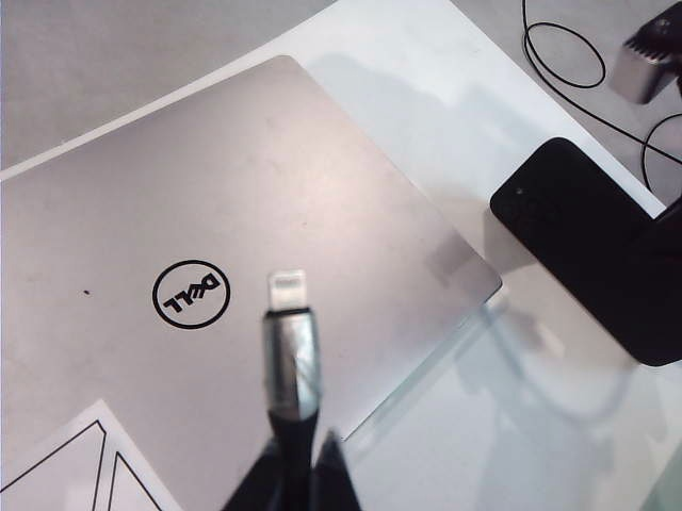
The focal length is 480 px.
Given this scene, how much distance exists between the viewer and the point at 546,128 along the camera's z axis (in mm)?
420

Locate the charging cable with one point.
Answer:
[290, 357]

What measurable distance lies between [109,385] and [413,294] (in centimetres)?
17.4

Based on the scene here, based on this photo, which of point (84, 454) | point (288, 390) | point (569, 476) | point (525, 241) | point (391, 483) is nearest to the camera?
point (288, 390)

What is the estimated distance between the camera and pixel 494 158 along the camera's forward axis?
391mm

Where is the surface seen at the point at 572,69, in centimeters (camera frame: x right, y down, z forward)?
(70.3, -59.2, 153.7)

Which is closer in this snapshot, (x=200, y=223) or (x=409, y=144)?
(x=200, y=223)

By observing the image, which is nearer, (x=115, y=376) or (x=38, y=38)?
(x=115, y=376)

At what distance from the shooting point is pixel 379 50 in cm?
41.0

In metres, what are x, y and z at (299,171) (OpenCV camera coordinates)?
(-0.033, -0.056, 0.316)

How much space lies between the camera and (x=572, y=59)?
156.2 centimetres

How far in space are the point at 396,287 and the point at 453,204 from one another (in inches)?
3.82

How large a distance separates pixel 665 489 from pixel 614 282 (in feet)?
0.443

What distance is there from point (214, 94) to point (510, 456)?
0.976ft

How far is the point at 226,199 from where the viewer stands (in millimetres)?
295

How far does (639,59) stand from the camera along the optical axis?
0.238 m

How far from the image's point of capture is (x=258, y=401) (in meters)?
0.252

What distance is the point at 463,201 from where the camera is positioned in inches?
14.36
